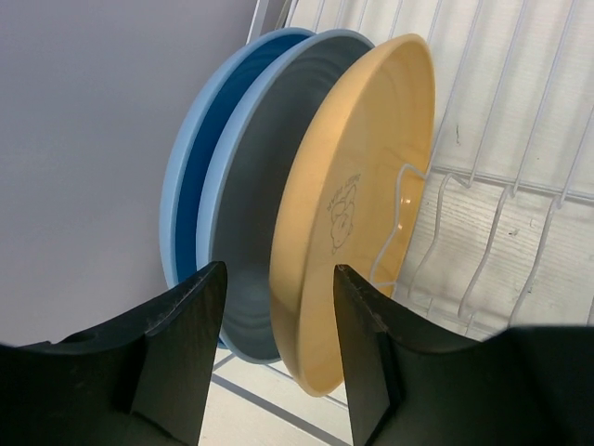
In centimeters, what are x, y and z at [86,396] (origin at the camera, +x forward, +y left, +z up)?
(5.4, 3.1, -2.5)

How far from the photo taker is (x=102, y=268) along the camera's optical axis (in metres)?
0.342

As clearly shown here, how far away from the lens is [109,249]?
1.117 feet

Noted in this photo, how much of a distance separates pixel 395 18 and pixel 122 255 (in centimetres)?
33.6

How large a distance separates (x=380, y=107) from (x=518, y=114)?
0.147 m

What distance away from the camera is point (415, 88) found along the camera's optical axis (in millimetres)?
215

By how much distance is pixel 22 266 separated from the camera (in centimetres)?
27.5

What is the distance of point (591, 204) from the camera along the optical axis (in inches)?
10.03

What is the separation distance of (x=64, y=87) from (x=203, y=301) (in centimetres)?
22.3

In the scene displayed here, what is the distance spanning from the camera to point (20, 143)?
0.787 feet

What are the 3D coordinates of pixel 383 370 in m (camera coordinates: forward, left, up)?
(0.072, -0.018, -0.028)

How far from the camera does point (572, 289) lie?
25.8 centimetres

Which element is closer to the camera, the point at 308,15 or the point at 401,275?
the point at 401,275

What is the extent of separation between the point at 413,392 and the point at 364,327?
1.36 inches

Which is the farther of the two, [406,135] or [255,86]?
[406,135]

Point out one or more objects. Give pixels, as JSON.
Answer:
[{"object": "orange-yellow plate", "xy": [362, 158]}]

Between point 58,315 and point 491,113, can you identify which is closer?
point 491,113

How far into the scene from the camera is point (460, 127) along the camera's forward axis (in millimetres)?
292
